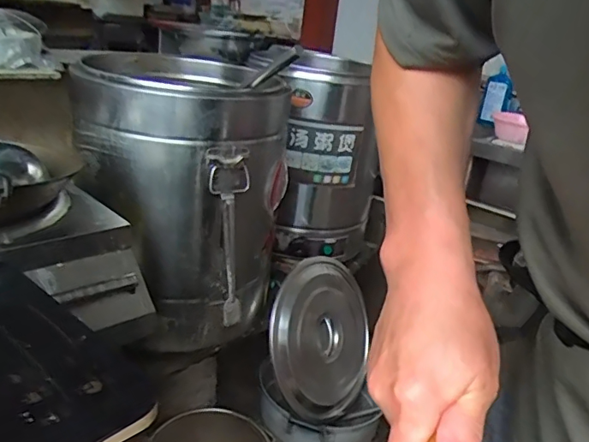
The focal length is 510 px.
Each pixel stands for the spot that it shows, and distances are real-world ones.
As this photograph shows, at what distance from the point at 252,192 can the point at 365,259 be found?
69.3cm

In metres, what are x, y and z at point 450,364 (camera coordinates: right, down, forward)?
(0.088, 0.081, 0.285)

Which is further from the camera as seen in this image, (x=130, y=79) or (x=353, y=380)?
(x=353, y=380)

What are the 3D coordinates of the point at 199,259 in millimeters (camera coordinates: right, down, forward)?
(-189, 78, 1014)

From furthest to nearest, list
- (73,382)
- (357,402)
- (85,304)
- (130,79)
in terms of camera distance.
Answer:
(357,402)
(130,79)
(85,304)
(73,382)

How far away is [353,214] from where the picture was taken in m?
1.490

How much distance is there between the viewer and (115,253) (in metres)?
0.757

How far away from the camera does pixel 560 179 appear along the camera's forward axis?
9.91 inches

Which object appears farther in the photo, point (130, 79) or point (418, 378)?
point (130, 79)

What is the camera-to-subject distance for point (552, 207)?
315 millimetres

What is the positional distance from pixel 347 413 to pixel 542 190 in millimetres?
1155

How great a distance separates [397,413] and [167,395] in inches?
38.61

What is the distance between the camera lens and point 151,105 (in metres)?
0.943

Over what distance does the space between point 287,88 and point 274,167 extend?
0.165m

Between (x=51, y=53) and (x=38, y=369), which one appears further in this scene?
(x=51, y=53)

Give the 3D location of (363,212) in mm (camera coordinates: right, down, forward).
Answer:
(209, -27, 1537)

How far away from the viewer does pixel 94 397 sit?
1.286 ft

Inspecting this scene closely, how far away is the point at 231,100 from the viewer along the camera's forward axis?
3.089 feet

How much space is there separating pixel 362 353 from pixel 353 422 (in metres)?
0.194

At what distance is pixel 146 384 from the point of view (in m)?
0.401

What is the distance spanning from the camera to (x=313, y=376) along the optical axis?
1.321 meters

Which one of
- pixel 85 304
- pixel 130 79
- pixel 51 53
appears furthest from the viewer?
pixel 51 53

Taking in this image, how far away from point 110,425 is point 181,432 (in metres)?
0.808
